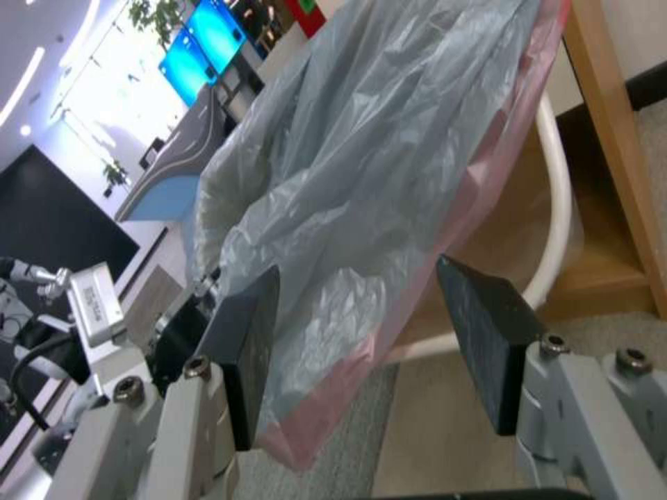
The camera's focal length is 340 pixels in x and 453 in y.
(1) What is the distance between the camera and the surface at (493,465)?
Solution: 49.3 centimetres
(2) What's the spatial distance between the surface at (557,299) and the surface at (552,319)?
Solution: 3.3 centimetres
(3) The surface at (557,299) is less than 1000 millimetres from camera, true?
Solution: yep
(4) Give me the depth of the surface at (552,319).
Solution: 54.3 centimetres
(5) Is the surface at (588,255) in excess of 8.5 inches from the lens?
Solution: yep
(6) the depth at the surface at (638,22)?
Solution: 58.7 centimetres
